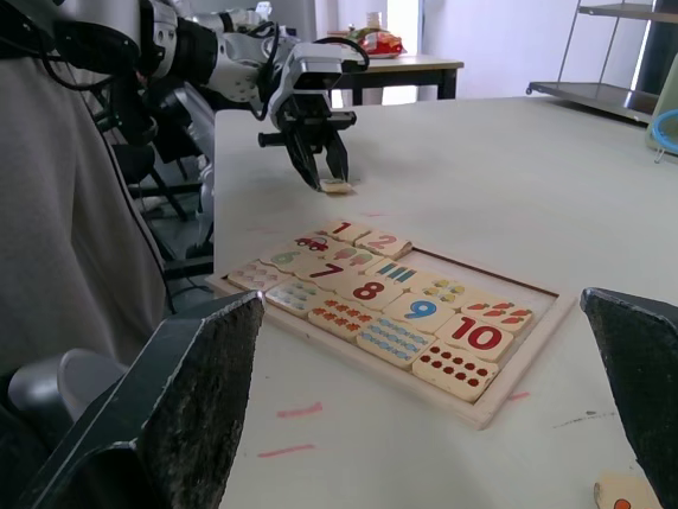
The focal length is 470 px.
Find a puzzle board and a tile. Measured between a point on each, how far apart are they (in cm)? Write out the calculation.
Puzzle board: pixel (441, 325), depth ≈ 25.2 cm
Tile: pixel (446, 367), depth ≈ 22.3 cm
Offset across the image ≈ 1.7 cm
Depth offset = 25.2 − 22.3 = 2.9 cm
Straight-line distance = √(offset across the image² + depth offset²) = √(1.7² + 2.9²) = 3.4 cm
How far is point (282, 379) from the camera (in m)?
0.225
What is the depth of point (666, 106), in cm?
55.4
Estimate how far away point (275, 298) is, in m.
0.278
